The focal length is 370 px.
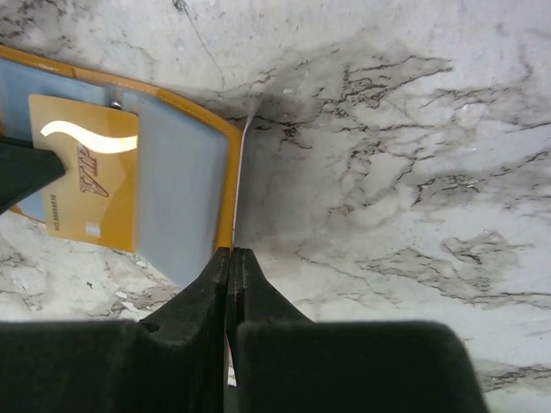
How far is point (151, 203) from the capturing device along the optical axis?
0.192 m

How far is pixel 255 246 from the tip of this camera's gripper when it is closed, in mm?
57

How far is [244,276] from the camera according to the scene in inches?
4.24

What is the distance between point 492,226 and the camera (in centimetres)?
17.1

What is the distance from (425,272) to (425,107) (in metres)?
0.083

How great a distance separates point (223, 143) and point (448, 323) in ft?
0.493

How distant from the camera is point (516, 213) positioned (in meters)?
0.165

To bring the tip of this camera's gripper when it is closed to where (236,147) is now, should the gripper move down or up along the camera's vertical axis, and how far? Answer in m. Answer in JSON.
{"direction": "up", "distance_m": 0.046}

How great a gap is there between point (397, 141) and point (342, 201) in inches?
1.47

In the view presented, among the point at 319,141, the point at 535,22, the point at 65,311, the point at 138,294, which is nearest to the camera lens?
the point at 535,22

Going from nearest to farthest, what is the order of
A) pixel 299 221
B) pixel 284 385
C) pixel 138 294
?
pixel 284 385 < pixel 299 221 < pixel 138 294

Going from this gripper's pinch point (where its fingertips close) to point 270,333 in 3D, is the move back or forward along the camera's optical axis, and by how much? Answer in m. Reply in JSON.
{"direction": "back", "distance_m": 0.115}

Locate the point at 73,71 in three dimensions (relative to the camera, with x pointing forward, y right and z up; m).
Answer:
(0.175, -0.098, 0.066)

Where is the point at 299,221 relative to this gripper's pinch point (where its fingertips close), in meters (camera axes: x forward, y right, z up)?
(0.043, 0.028, 0.012)

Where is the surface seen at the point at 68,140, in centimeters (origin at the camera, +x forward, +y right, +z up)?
(18.2, -10.5, 3.3)

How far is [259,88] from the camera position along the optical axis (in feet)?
0.533

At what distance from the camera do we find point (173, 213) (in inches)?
7.41

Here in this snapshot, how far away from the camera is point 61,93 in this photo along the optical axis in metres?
0.175

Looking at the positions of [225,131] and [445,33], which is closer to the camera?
[445,33]

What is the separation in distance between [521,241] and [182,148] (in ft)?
0.518

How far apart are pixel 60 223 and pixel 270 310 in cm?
17.2

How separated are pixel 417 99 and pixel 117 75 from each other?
0.135 m

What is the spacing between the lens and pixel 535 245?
0.559 ft

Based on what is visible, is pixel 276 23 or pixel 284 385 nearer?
pixel 284 385

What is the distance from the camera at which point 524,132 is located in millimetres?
149

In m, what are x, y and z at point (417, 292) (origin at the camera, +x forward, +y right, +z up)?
(0.196, 0.073, -0.045)

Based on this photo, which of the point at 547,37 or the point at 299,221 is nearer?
the point at 547,37
